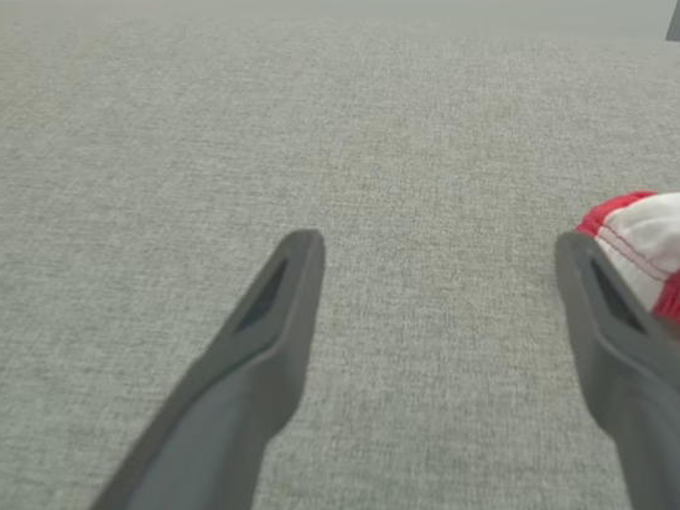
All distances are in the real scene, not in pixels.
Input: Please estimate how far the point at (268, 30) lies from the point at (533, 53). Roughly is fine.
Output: 145 millimetres.
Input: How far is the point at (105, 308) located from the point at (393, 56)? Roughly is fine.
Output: 188 millimetres.
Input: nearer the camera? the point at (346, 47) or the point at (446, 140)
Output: The point at (446, 140).
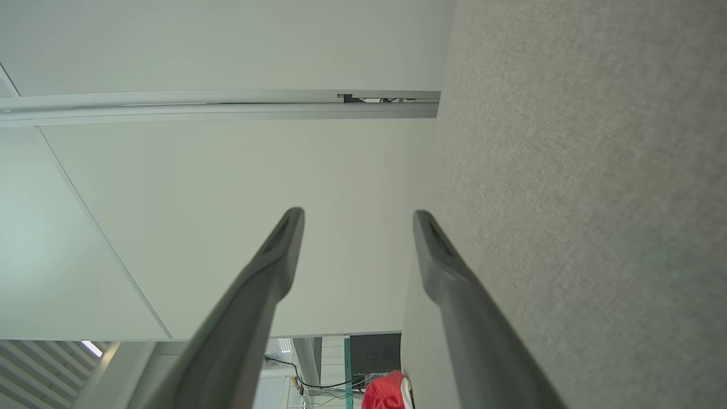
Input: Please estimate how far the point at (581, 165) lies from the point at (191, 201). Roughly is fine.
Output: 892 millimetres.
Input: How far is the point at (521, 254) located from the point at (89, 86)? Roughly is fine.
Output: 905 millimetres.
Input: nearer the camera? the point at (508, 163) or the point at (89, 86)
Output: The point at (508, 163).
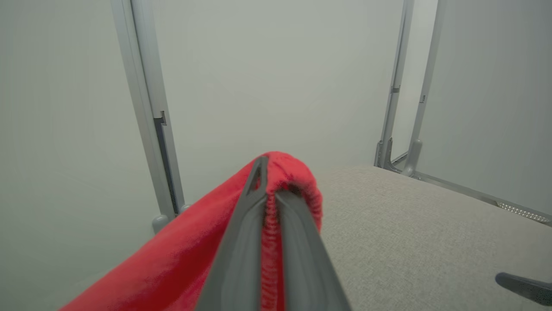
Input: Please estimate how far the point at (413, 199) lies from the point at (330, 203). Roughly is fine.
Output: 151 millimetres.
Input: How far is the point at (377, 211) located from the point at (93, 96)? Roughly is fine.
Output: 556 millimetres.
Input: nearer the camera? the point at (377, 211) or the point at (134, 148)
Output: The point at (377, 211).
